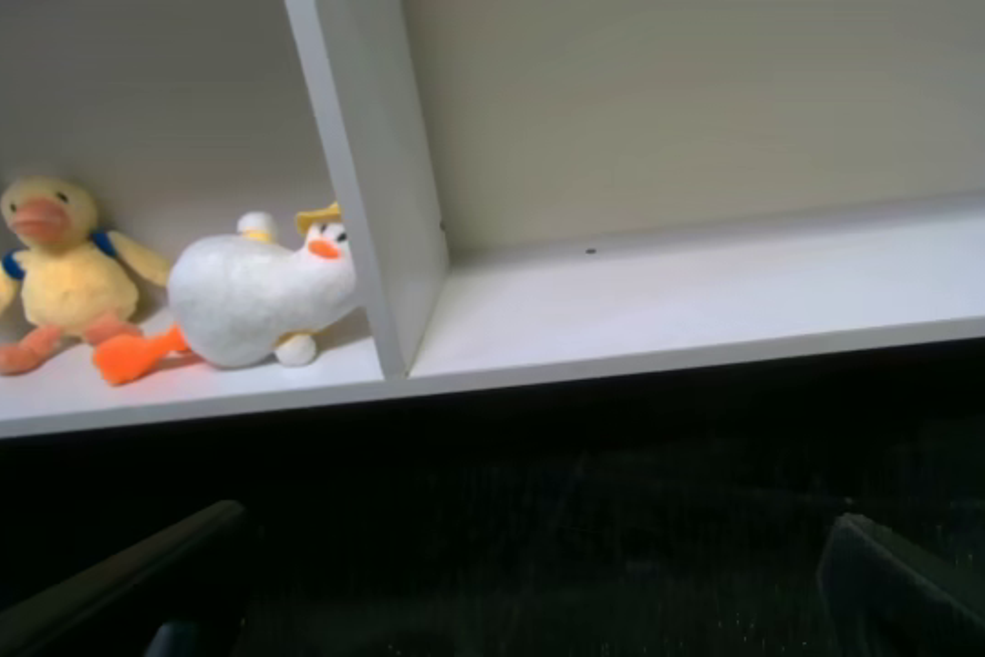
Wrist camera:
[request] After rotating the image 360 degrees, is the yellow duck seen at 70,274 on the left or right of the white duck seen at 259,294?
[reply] left
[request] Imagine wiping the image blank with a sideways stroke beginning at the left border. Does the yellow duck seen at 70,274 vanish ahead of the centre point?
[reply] yes
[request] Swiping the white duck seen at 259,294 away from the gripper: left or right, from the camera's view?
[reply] left
